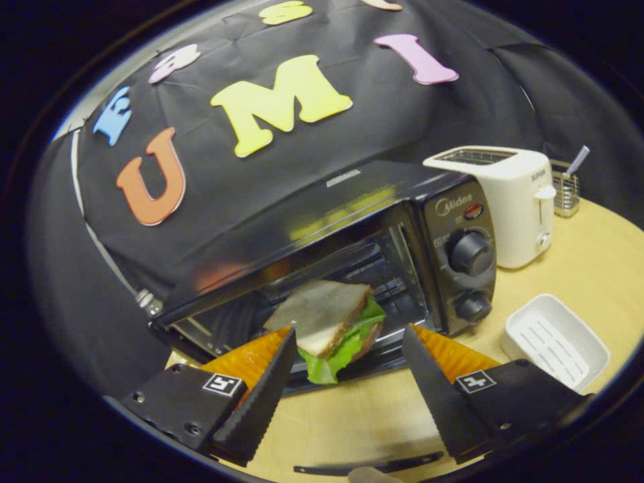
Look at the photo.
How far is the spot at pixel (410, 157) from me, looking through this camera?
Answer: In camera coordinates, the spot at pixel (410, 157) has a depth of 50.4 cm.
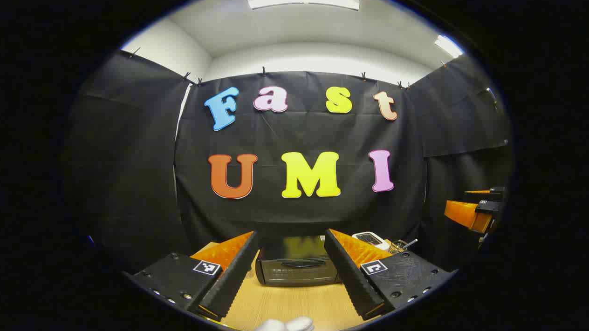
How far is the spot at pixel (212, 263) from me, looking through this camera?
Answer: In camera coordinates, the spot at pixel (212, 263) has a depth of 6.7 cm.
